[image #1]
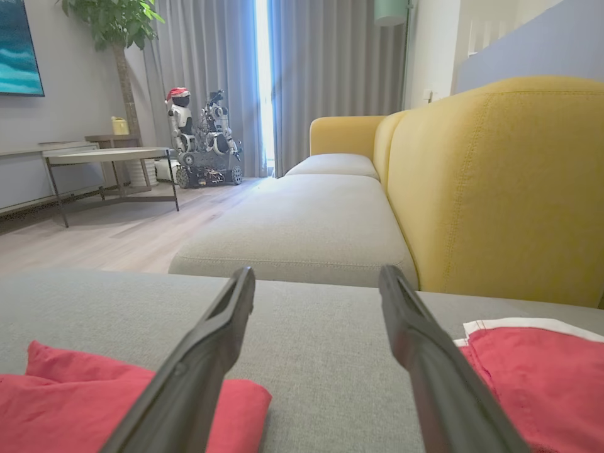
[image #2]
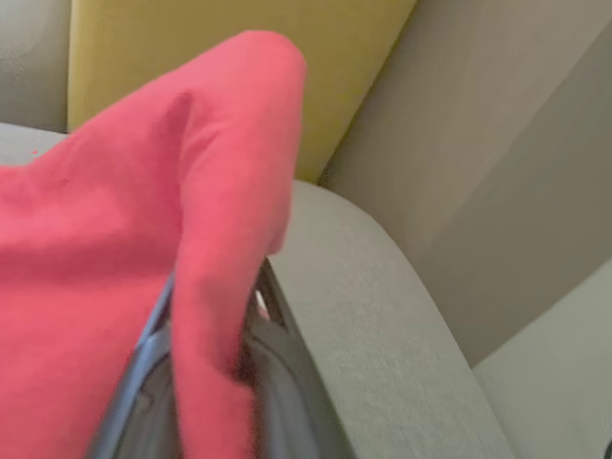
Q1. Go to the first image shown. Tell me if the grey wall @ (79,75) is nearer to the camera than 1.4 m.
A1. no

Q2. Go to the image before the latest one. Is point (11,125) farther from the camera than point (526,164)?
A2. yes

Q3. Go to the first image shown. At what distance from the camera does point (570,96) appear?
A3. about 0.45 m

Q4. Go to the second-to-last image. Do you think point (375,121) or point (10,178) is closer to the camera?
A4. point (10,178)

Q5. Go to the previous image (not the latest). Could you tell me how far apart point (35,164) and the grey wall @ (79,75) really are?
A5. about 1.15 m

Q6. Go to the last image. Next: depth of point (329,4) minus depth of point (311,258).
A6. about 0.07 m

